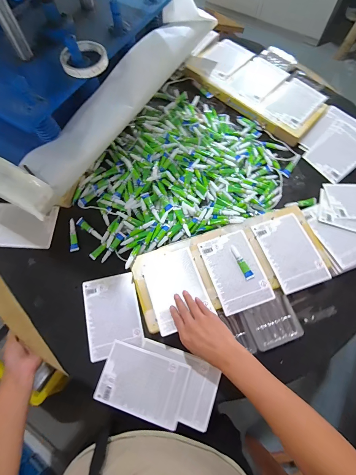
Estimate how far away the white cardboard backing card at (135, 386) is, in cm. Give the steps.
Edge pixels: (103, 368), (183, 399)
True span ≈ 17.0 cm
Span in pixels = sqrt((183 - 103)^2 + (399 - 368)^2) = 86 px
Focal length ≈ 260 px
Distance from the camera = focal length * true span / span in pixels = 260 * 17.0 / 86 = 51.4 cm
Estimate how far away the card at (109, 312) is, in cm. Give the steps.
Edge pixels: (90, 280), (105, 360)
True span ≈ 17.7 cm
Span in pixels = sqrt((105 - 90)^2 + (360 - 280)^2) = 81 px
Distance from the camera = focal length * true span / span in pixels = 260 * 17.7 / 81 = 56.8 cm
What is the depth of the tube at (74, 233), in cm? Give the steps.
Edge pixels: (72, 218), (73, 252)
True span ≈ 8.2 cm
Span in pixels = sqrt((73 - 72)^2 + (252 - 218)^2) = 34 px
Distance from the camera = focal length * true span / span in pixels = 260 * 8.2 / 34 = 62.7 cm
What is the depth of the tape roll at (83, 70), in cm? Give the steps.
Edge pixels: (59, 59), (108, 59)
True span ≈ 9.9 cm
Span in pixels = 108 - 59 = 49 px
Distance from the camera = focal length * true span / span in pixels = 260 * 9.9 / 49 = 52.5 cm
